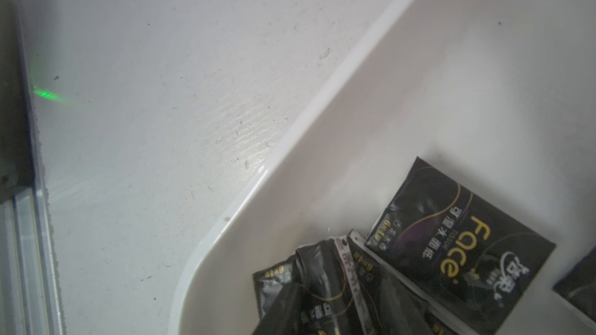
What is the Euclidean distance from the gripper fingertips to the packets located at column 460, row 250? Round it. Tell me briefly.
Measured from the fingertips, the packets located at column 460, row 250 is 0.06m away.
